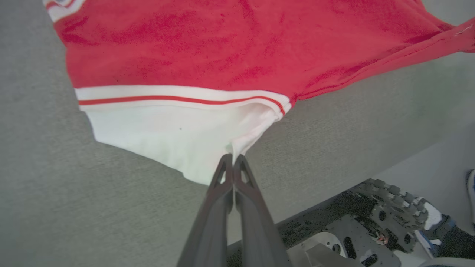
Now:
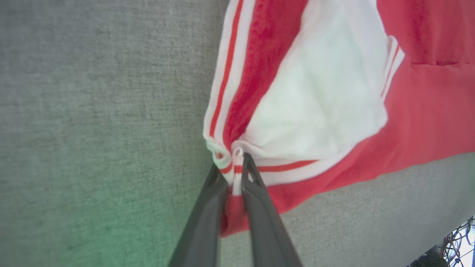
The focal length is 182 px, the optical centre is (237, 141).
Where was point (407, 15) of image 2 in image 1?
out of view
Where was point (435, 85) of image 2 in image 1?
out of view
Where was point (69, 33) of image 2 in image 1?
out of view
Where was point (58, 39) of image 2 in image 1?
out of view
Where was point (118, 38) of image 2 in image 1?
out of view
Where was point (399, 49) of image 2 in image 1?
out of view
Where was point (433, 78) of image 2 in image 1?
out of view
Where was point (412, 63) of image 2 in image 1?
out of view
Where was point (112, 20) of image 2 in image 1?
out of view
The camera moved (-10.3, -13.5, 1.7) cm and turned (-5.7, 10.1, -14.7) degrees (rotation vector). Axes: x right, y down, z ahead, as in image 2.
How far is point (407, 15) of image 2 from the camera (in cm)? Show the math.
Match in image 1: out of view, so can't triangulate
Depth ~ 12.7 cm
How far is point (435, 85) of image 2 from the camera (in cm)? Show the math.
Match in image 1: out of view, so can't triangulate
Depth ~ 14.6 cm
